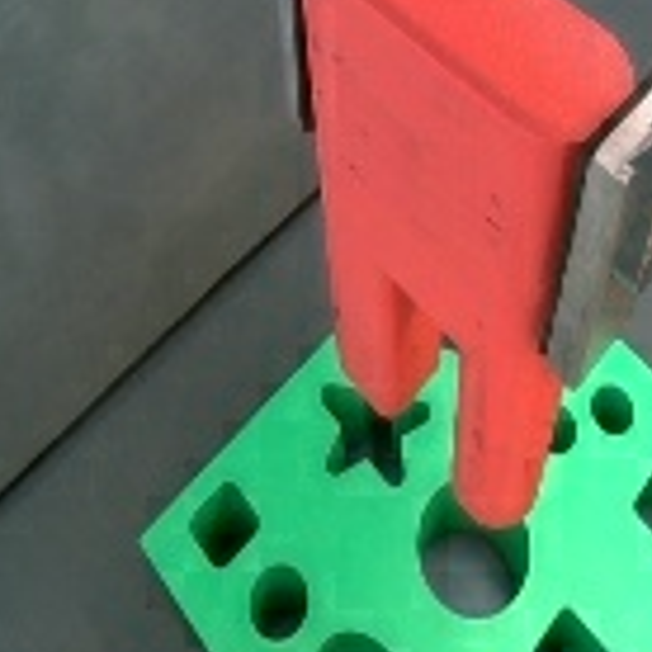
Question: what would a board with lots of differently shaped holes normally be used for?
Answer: it's normally used for fitting matching pegs or shaped pieces into the holes.

Question: How far off is point (276, 295) from the green board near (281, 555)? Tell me briefly.
Answer: Somewhere around 6.1 inches.

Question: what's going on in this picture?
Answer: a gripper is holding a red two-pronged piece over a green board with variously shaped holes, on a dark grey surface.

Question: Give the depth of point (555, 403) relative to the camera. Tell me briefly.
Answer: 6.4 inches from the camera.

Question: If I'm looking through this camera, how far away is point (626, 437)? Tell me briefly.
Answer: Depth: 13.7 inches.

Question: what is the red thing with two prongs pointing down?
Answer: a two-pronged peg piece

